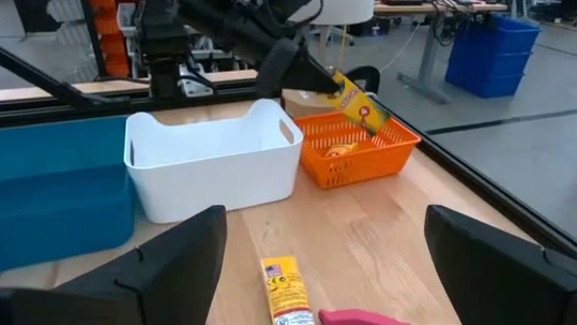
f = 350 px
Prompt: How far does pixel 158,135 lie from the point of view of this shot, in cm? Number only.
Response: 46.5

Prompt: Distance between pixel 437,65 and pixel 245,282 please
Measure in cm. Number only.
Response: 373.1

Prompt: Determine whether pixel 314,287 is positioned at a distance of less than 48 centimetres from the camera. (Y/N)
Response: Y

